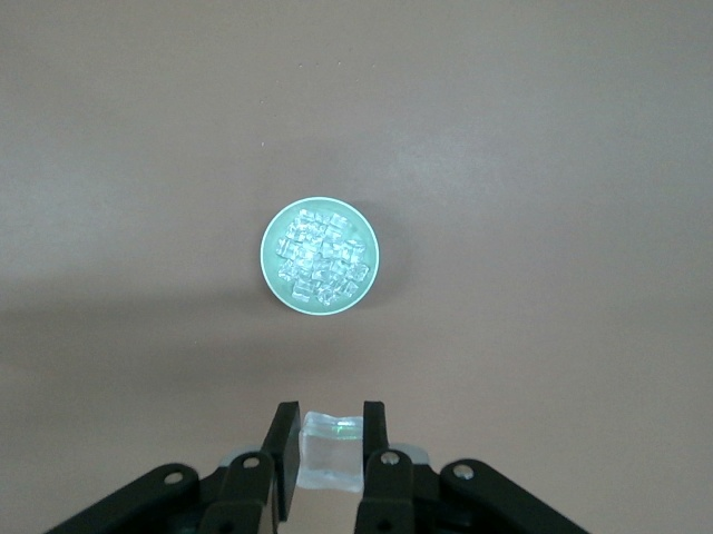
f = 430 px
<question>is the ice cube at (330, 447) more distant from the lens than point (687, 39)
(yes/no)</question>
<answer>No.</answer>
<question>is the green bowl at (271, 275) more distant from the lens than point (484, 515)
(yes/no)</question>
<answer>Yes.</answer>
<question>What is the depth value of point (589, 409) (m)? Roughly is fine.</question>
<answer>From the lens, point (589, 409) is about 0.56 meters away.</answer>
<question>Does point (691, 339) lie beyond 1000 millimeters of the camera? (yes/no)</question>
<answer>No.</answer>
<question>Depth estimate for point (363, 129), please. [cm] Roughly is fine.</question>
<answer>The distance between the lens and point (363, 129) is 52 centimeters.</answer>
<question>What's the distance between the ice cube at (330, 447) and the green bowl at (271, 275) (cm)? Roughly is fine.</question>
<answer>In the real scene, the ice cube at (330, 447) and the green bowl at (271, 275) are separated by 36 centimeters, point to point.</answer>
